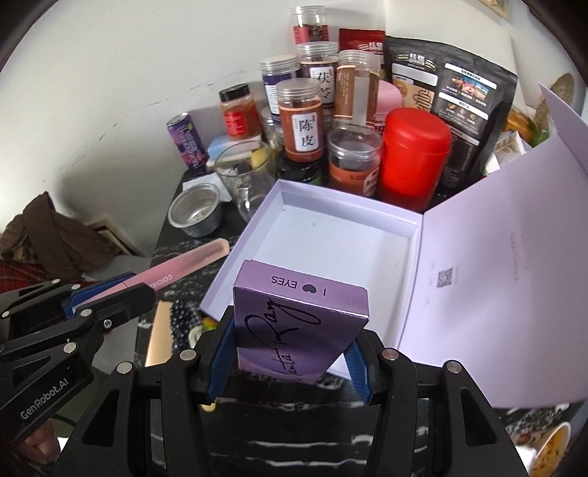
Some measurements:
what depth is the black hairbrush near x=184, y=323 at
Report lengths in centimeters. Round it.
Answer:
24 cm
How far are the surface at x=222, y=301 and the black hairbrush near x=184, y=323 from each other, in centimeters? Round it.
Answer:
6 cm
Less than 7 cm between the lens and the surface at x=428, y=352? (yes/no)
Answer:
no
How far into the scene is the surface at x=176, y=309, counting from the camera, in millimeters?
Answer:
236 mm
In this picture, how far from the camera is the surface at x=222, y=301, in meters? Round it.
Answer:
0.29 m
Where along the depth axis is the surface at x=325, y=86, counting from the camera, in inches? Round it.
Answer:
10 in
